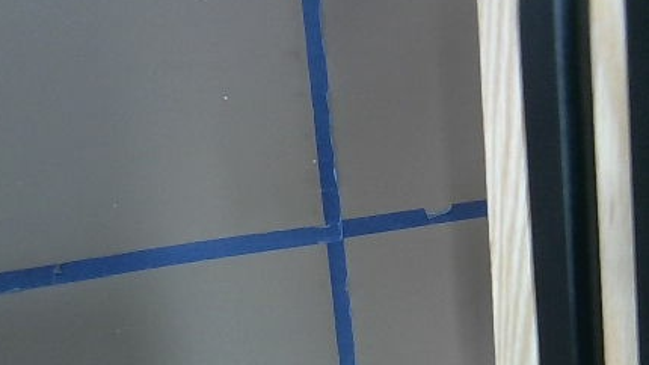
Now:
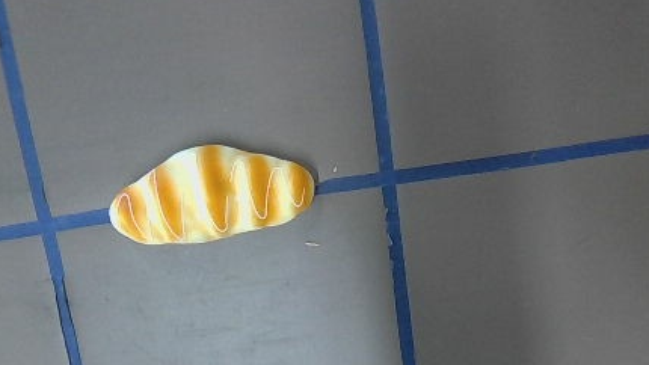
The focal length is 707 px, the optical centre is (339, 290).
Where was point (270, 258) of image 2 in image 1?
out of view
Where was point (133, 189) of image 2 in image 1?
out of view
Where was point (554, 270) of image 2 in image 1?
out of view
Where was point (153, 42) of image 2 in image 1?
out of view
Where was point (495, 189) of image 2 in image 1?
[6, 319]
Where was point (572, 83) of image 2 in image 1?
[106, 173]
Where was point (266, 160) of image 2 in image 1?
out of view
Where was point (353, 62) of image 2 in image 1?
out of view
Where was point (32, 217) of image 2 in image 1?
out of view
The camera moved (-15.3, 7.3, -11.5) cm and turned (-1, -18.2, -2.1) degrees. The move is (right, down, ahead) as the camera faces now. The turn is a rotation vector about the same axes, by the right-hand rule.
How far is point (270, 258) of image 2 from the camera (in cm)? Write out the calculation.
In image 1: out of view, so can't triangulate
Estimated depth ≈ 49.6 cm
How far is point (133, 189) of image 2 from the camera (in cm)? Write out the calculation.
In image 1: out of view, so can't triangulate
Estimated depth ≈ 46.1 cm
